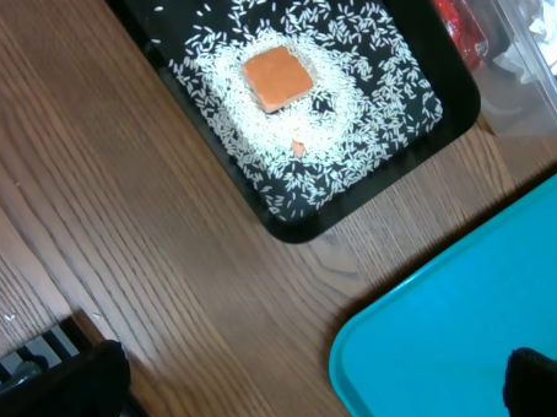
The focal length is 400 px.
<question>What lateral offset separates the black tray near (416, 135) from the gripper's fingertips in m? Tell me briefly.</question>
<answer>Best guess: 0.081 metres to the right.</answer>
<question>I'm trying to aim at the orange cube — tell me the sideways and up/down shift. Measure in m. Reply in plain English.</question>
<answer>0.027 metres to the left and 0.042 metres up to line up with the orange cube.</answer>
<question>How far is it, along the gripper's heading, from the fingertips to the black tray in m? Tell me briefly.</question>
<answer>Roughly 0.255 metres.</answer>
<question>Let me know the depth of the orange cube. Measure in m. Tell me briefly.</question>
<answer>The camera is 0.282 metres from the orange cube.</answer>
